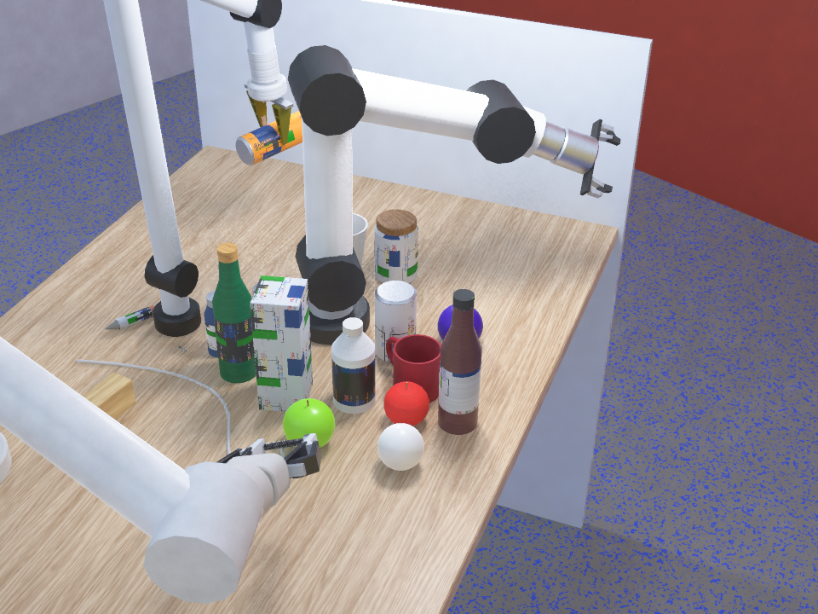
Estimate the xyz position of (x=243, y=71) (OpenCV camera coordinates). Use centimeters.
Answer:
(-33.8, -48.1, 227.4)

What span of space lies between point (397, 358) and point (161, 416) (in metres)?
0.366

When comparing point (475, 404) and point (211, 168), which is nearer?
point (475, 404)

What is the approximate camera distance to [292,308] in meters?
1.578

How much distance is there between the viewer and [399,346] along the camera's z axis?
1714 millimetres

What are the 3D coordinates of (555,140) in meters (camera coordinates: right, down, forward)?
(0.235, -0.266, 1.778)

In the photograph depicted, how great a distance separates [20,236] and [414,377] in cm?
237.4

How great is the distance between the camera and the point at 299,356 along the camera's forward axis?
5.336 feet

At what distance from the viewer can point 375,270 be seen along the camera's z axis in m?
1.982

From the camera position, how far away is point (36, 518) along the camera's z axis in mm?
1505

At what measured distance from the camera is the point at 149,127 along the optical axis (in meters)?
1.628

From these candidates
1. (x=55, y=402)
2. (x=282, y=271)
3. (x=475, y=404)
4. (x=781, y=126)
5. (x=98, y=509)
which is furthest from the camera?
(x=781, y=126)

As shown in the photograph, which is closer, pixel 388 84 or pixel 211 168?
pixel 388 84

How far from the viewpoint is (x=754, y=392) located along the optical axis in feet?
9.950

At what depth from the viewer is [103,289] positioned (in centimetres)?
195.5

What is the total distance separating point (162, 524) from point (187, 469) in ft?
0.268

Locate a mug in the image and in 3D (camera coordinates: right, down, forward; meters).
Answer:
(416,353), at (0.011, 0.073, 1.740)

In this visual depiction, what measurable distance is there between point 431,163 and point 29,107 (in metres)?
2.599
